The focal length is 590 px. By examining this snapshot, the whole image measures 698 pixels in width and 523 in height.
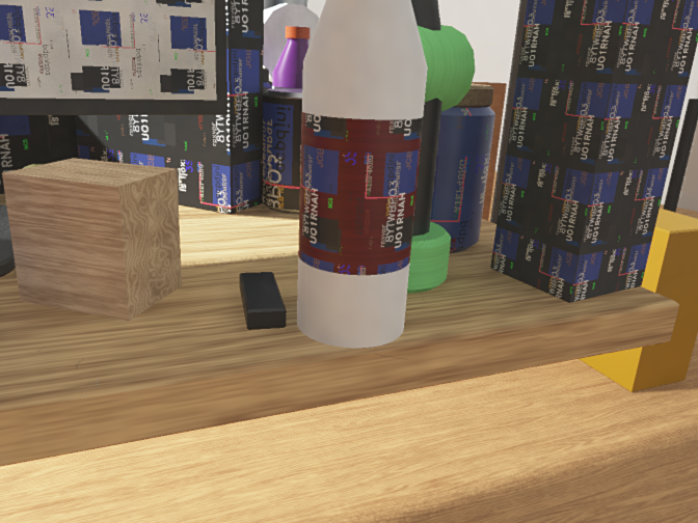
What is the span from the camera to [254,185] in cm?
56.5

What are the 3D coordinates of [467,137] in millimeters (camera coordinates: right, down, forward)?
(85, -89, 427)

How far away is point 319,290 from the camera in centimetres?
29.8

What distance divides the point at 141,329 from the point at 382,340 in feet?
0.419

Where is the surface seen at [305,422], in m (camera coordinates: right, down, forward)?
(-0.095, 0.356, 1.294)

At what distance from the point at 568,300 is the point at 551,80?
137mm

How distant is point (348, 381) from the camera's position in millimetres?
303

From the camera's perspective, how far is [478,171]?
17.45 inches

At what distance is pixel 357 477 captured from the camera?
3.723ft

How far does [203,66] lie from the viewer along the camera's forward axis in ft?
1.471

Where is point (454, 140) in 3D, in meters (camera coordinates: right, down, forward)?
(0.075, -0.087, 0.425)

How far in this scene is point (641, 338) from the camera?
15.20 inches

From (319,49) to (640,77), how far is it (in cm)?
19.6

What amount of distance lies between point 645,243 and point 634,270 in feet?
0.063

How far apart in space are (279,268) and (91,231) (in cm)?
13.7

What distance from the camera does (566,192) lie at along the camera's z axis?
0.368 meters

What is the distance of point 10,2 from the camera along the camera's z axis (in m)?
0.383
